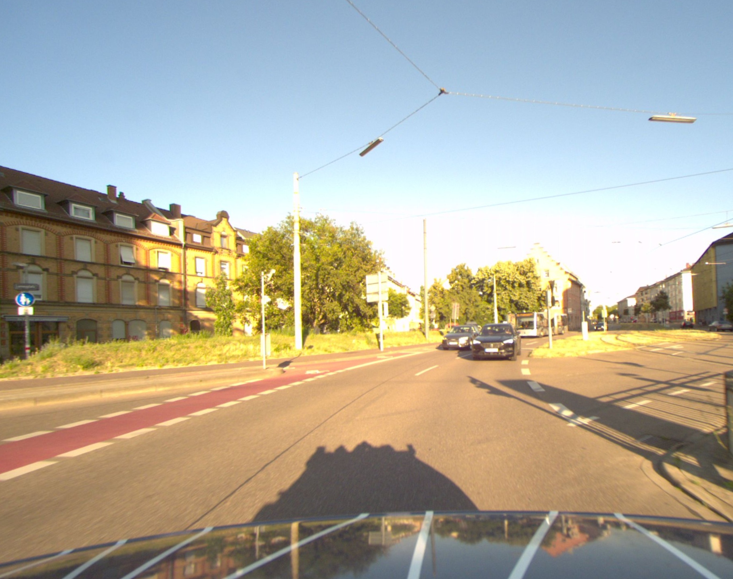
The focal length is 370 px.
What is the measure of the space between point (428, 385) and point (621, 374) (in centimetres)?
622

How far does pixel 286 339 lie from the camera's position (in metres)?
21.7

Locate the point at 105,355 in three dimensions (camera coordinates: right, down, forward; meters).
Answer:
(-9.49, 2.57, 15.53)

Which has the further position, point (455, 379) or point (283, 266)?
point (283, 266)

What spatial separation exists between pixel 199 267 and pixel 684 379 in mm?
44259

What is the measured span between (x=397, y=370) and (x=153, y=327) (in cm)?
3307

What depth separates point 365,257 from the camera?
35007 millimetres

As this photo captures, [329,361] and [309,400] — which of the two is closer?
[309,400]

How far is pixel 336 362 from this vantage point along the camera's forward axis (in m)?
17.1

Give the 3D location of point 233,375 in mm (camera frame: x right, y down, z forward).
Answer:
(-4050, 2779, 12396)

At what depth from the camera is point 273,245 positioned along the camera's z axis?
3229 cm

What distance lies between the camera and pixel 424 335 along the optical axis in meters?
33.0

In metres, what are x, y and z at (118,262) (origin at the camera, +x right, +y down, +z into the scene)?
(-21.42, -2.11, 37.77)

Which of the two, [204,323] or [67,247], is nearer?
[67,247]

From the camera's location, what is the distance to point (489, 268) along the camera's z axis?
7527cm

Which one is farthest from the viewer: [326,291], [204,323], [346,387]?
[204,323]

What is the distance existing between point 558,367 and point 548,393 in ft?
17.0

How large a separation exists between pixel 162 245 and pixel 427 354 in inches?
1250

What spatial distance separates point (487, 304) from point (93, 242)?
62046 millimetres

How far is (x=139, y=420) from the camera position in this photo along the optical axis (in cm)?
751

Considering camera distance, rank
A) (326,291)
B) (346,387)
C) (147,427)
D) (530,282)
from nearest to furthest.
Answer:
(147,427) < (346,387) < (326,291) < (530,282)

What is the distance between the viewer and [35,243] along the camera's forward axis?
110ft

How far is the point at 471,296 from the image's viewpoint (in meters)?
75.4
